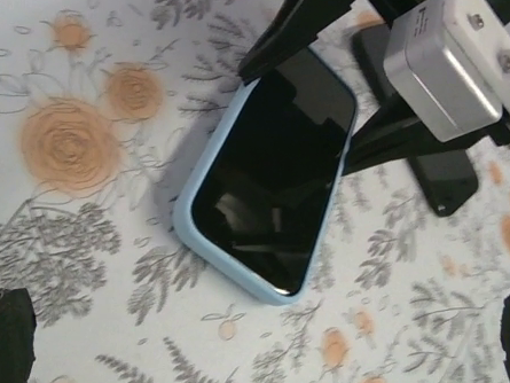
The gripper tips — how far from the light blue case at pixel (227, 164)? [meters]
Looks like 0.143 m.
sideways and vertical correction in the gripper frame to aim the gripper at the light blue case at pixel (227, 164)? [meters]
The gripper should go 0.017 m left and 0.040 m down.
